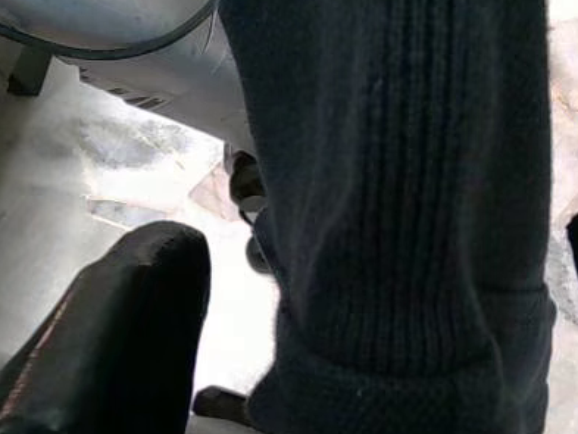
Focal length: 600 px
From the camera, how far is the black knit at 390,134?
A: 94 mm B: 62 mm
Answer:
B
How far off is the spot at pixel 477,381 from whoever took this picture?
A: 116 mm B: 65 mm C: 20 mm D: 36 mm
Answer:
B
the depth at the spot at pixel 477,91?
A: 327 mm B: 63 mm C: 189 mm D: 109 mm
Answer:
B
